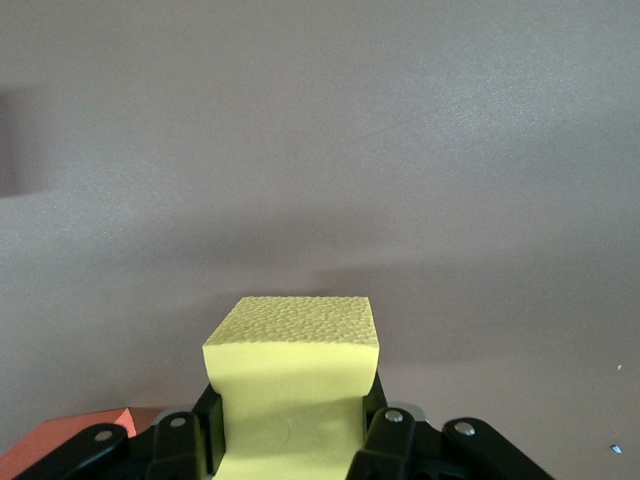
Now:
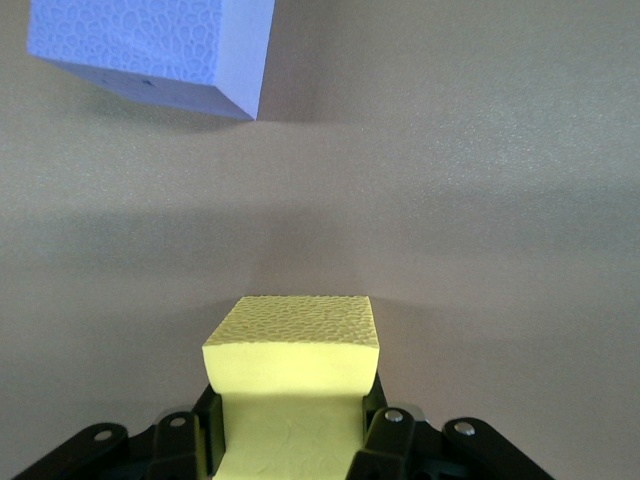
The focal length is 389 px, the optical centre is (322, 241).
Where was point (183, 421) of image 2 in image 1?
on the gripper
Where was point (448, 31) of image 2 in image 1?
[89, 111]
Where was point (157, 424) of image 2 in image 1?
on the gripper
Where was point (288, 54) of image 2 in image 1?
out of view
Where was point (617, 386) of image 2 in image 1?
hidden
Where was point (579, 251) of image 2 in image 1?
[229, 253]
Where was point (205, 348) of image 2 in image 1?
moved
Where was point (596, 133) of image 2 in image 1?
[214, 164]
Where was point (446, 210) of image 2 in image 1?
[126, 240]
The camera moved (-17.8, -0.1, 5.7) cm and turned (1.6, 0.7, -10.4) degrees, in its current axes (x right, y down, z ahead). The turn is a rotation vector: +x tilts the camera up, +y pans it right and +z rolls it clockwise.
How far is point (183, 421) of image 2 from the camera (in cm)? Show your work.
Same point in image 1: it moves with the camera, so can't triangulate
Depth ~ 11.3 cm
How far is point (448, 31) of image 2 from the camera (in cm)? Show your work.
Same point in image 1: (89, 111)
Lens distortion: small
Without the rotation = (89, 111) rotated by (-1.6, -0.7, 10.4) degrees = (111, 82)
Shift in x = 111 - 448 = -337 px
Pixels from centre = 111 - 322 = -211 px
Depth = (focal length * move right - pixels from centre * move ahead) / shift = (389 * (-17.8) - (-211) * 5.7) / (-337) = (-6924.2 - (-1202.7)) / (-337) = -5721.5 / (-337) = 17.0 cm
